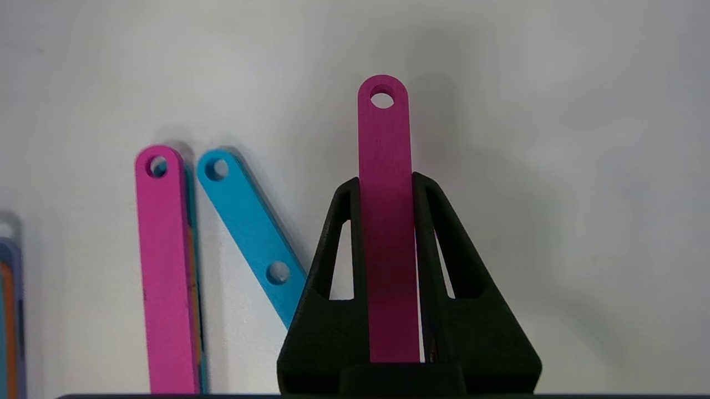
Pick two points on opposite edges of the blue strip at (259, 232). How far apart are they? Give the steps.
Physical span: about 1.8 cm
Edges: (238, 245), (276, 223)
Apparent span = sqrt((276 - 238)^2 + (245 - 223)^2) = 44 px
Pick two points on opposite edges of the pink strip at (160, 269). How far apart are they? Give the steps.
Physical span: about 2.0 cm
Edges: (142, 271), (190, 268)
Apparent span = sqrt((190 - 142)^2 + (271 - 268)^2) = 48 px
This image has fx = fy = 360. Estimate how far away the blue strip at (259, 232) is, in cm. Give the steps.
Distance = focal length * physical span / apparent span = 360 * 1.8 / 44 = 14.7 cm
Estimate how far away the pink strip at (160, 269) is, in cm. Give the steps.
Distance = focal length * physical span / apparent span = 360 * 2.0 / 48 = 15.0 cm
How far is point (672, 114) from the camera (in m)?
0.148
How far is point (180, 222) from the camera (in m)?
0.148
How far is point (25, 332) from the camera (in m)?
0.163
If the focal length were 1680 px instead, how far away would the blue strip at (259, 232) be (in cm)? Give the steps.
Distance = focal length * physical span / apparent span = 1680 * 1.8 / 44 = 68.7 cm
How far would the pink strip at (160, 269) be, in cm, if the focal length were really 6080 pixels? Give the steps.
Distance = focal length * physical span / apparent span = 6080 * 2.0 / 48 = 253.3 cm
